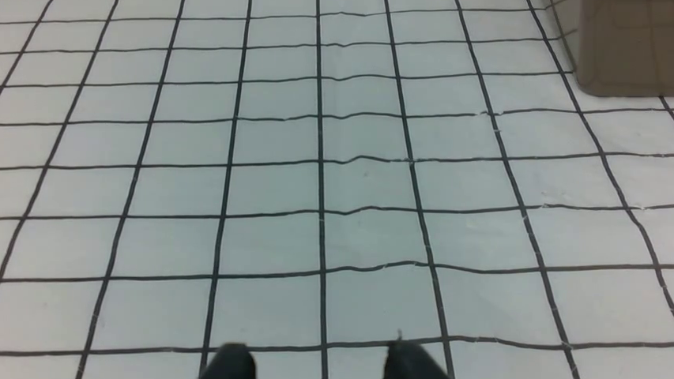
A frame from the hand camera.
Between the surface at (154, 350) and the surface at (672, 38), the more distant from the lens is the surface at (672, 38).
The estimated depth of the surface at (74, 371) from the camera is 27 cm.
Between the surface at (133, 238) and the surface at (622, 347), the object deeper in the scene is the surface at (133, 238).
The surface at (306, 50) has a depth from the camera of 46 cm.
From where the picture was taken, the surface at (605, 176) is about 37 cm away.
